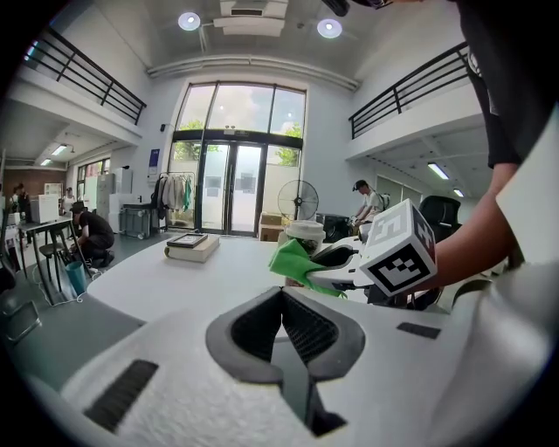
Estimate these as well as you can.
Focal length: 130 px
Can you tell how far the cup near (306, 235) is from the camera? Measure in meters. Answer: 0.261 m
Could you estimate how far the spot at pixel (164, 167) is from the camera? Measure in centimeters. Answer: 264.4 cm
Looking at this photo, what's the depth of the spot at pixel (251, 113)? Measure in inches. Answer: 116.9 in
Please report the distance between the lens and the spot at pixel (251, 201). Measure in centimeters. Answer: 337.2 cm
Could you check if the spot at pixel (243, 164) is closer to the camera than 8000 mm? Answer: yes
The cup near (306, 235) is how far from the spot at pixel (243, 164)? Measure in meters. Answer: 3.461 m
